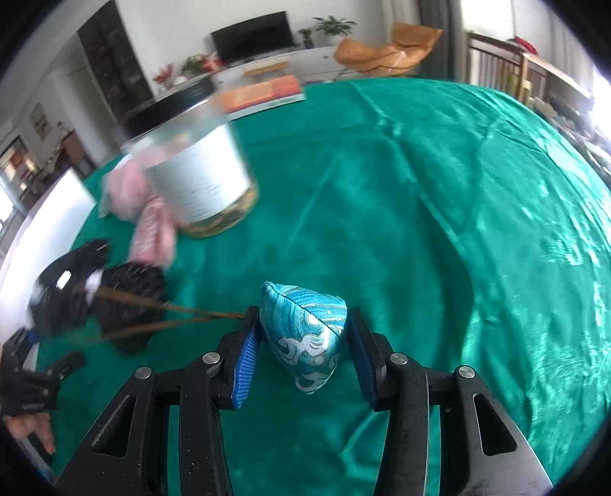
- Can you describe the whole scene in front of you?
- My gripper is holding a small turquoise patterned pouch over a table covered with a shiny green cloth. On the left of the table are a clear jar with a dark lid and a white label, some pink and black items, and part of another gripper. Behind the table is a living area with a television on a white cabinet, some plants and a tan lounge chair.
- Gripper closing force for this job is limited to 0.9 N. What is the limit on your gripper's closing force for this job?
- 0.9 N
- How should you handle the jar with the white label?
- Grip its sides firmly and keep it upright.
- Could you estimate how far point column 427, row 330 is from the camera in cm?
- Measured from the camera, point column 427, row 330 is 11.3 cm away.
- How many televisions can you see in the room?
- There is one television.
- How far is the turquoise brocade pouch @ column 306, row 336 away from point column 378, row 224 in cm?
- Taking depth into account, the turquoise brocade pouch @ column 306, row 336 and point column 378, row 224 are 10.4 cm apart.
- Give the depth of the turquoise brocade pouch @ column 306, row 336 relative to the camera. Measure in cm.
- The turquoise brocade pouch @ column 306, row 336 sits 9.1 cm from the camera.
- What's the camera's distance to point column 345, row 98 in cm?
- Point column 345, row 98 appears at a camera distance of 32.2 cm.
